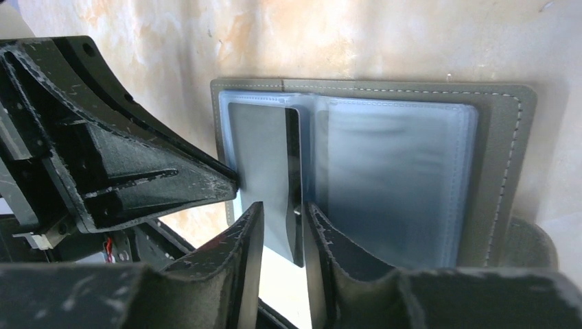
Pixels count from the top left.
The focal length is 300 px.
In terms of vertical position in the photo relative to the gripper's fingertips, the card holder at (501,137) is further up.
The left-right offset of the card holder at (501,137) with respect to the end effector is 7 cm to the right.
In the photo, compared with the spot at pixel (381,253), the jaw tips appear higher.
